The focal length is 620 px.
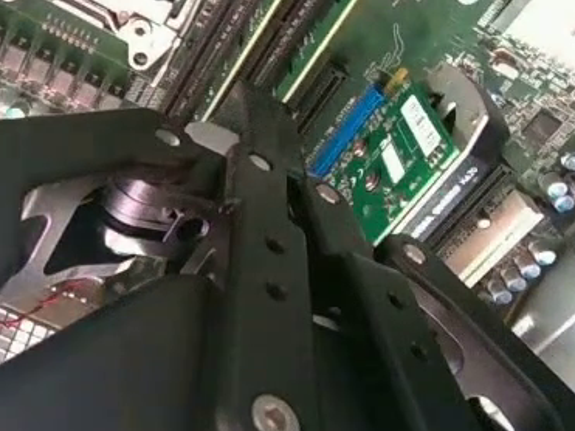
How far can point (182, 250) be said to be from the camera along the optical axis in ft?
0.38

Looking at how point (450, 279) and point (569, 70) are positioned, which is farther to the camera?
point (569, 70)

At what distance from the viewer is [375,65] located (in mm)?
239

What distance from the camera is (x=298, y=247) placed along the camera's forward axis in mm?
102

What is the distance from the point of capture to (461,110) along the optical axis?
19.2 cm

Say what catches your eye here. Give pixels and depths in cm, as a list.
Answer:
- bare metal hub (137, 205): 11.1 cm

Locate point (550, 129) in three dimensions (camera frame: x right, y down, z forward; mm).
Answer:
(106, -35, 258)

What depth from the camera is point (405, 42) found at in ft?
0.77

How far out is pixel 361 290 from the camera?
3.95 inches

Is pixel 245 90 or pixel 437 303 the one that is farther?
pixel 245 90

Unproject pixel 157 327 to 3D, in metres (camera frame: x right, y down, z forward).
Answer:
(-0.017, 0.015, 0.080)

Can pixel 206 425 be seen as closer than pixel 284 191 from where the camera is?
Yes

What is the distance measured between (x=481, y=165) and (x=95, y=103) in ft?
0.48

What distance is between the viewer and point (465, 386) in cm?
11.6

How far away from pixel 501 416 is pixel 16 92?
20.8cm

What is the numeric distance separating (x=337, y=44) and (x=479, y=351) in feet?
0.49

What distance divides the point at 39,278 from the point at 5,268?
0.085 ft

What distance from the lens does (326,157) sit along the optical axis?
25.2 cm
